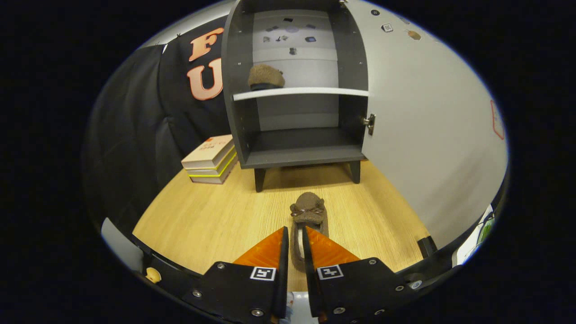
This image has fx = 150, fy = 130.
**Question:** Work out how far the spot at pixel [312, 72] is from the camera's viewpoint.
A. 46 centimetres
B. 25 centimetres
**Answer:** A.

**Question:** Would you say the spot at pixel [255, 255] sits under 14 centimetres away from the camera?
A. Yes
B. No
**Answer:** A.

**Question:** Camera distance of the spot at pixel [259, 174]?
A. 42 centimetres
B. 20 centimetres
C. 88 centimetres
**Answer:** A.

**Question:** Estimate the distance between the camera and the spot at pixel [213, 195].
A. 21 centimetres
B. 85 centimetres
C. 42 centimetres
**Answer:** C.

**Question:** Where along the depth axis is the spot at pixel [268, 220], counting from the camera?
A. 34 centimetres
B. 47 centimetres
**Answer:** A.

